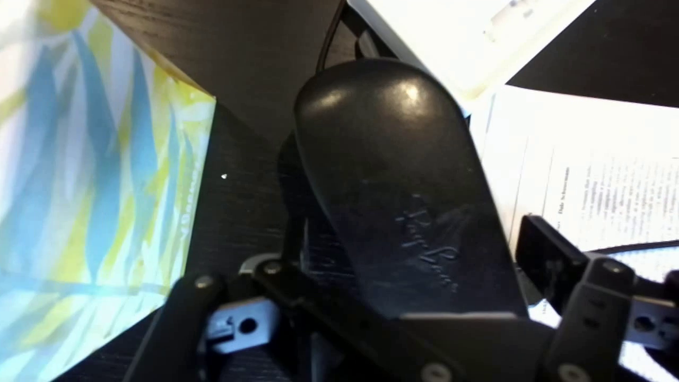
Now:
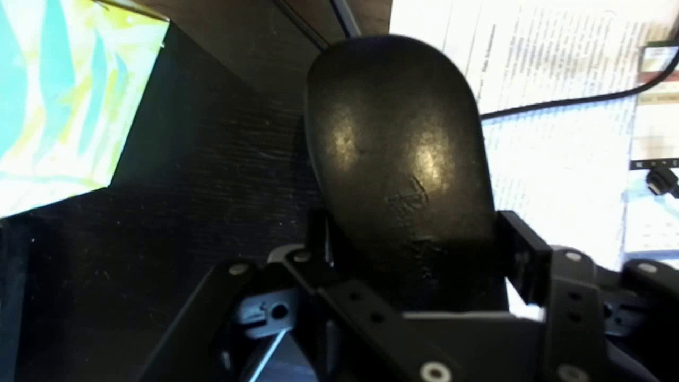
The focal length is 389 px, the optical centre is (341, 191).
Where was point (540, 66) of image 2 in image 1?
[616, 209]
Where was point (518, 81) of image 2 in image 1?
[595, 224]
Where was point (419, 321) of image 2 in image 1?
on the gripper
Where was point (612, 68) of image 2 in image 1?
out of view
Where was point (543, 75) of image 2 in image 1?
[620, 218]
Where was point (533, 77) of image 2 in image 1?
[611, 220]
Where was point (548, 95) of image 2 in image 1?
[627, 238]
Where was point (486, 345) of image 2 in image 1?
on the gripper
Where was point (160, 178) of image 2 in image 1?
hidden
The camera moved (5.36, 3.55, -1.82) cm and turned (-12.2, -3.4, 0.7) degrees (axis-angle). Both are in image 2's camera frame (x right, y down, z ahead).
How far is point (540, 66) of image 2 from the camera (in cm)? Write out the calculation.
Match in image 1: (616, 209)
Lens distortion: small
Corrected for the turn = (616, 209) rotated by (12.2, 3.4, -0.7) degrees = (656, 121)
Shift in x = 656 − 540 = 116 px
Pixels from centre = 656 − 341 = 315 px
Depth = (focal length × move right − pixels from centre × move ahead) ÷ shift = (389 × 5.36 − 315 × (-1.82)) ÷ 116 = (2085.04 − (-573.3)) ÷ 116 = 2658.34 ÷ 116 = 22.9 cm
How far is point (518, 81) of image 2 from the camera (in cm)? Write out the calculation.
Match in image 1: (595, 224)
Lens distortion: small
Corrected for the turn = (595, 224) rotated by (12.2, 3.4, -0.7) degrees = (631, 137)
Shift in x = 631 − 518 = 113 px
Pixels from centre = 631 − 341 = 290 px
Depth = (focal length × move right − pixels from centre × move ahead) ÷ shift = (389 × 5.36 − 290 × (-1.82)) ÷ 113 = (2085.04 − (-527.8)) ÷ 113 = 2612.84 ÷ 113 = 23.1 cm
